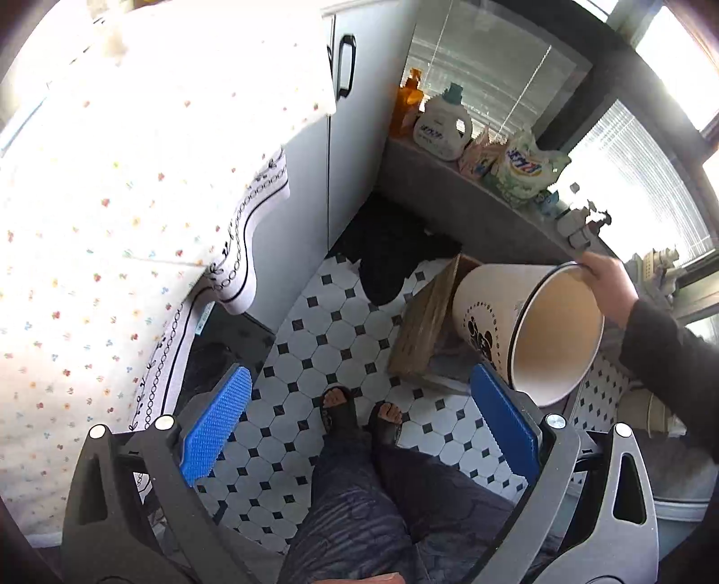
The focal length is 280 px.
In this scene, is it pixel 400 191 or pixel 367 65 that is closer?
pixel 367 65

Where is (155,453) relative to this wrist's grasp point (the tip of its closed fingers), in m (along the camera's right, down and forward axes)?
(-0.056, 0.011, -0.080)

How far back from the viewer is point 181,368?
31.8 cm

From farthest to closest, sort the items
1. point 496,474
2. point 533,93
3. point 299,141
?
point 496,474 > point 533,93 > point 299,141

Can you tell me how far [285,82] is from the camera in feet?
0.68

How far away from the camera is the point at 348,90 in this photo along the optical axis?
364mm

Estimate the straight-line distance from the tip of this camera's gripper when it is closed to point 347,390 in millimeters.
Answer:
833

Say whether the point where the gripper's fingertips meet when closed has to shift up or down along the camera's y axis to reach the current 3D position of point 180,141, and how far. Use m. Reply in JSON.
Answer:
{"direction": "up", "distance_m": 0.141}

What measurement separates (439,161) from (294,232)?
0.52 meters

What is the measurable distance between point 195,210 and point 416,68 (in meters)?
0.78

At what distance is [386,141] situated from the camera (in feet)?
2.61

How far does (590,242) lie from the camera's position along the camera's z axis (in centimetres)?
73.1

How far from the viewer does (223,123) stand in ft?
0.57

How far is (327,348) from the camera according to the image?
0.95m

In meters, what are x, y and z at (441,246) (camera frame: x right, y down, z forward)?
(0.340, -0.169, 1.100)

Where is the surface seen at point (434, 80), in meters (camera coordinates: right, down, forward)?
(0.222, -0.615, 0.630)

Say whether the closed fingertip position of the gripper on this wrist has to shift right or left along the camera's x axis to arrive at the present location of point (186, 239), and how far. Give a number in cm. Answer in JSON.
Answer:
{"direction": "left", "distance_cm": 14.8}

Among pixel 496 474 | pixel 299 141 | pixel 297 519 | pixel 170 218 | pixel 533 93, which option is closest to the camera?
pixel 170 218

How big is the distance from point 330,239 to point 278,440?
71.8cm

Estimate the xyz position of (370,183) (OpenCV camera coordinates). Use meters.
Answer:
(0.039, -0.370, 0.929)

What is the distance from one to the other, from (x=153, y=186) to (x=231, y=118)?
0.281 ft

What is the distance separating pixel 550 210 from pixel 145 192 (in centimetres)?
96.7

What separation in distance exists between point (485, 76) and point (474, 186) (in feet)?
1.18

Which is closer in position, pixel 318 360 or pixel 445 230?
pixel 318 360

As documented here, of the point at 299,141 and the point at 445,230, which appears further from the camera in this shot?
the point at 445,230

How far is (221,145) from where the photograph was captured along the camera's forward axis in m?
0.19

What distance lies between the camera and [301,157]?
0.41m
